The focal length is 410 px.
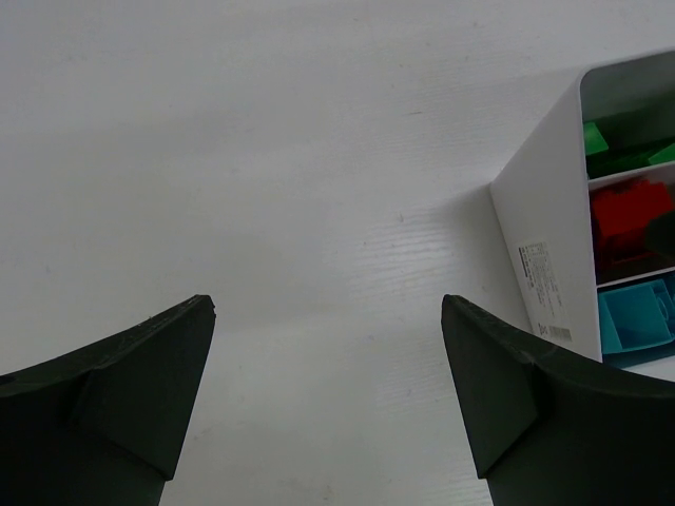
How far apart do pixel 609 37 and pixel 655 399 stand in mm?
406

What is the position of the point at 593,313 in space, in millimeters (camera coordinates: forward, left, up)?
(214, -132, -29)

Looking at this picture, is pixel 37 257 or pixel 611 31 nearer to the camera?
pixel 37 257

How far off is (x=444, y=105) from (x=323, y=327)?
7.88 inches

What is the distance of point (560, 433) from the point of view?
0.225 feet

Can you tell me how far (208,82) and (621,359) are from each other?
1.138 ft

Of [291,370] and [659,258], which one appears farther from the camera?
[291,370]

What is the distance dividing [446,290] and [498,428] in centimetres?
21.0

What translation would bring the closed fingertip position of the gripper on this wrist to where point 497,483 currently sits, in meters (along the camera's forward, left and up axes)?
(-0.052, -0.043, -0.038)

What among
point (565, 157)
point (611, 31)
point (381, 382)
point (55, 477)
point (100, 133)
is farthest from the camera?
point (611, 31)

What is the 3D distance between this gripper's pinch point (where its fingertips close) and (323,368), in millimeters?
153

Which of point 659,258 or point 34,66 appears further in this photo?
point 34,66

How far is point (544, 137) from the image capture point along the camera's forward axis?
0.22 metres

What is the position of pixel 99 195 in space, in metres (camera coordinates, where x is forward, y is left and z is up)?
(0.314, 0.185, 0.049)

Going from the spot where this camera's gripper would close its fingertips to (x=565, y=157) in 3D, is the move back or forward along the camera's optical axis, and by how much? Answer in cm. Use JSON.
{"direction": "forward", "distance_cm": 5.9}

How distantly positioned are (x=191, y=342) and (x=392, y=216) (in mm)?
211

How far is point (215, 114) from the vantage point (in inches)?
12.91

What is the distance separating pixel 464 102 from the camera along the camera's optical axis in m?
0.33

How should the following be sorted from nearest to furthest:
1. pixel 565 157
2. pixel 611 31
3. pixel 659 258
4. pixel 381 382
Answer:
pixel 565 157, pixel 659 258, pixel 381 382, pixel 611 31

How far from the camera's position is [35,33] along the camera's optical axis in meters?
0.34

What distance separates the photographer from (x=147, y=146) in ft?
1.06

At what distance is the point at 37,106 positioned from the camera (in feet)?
1.08

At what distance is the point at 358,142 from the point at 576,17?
0.22 m

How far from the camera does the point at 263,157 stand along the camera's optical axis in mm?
321

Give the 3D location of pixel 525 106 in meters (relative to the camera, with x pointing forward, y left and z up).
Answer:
(0.331, -0.150, 0.123)

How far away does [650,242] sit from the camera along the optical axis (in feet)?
0.53

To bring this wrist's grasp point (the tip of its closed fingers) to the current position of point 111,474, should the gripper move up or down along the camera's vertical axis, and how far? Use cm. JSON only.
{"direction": "down", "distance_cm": 2.9}
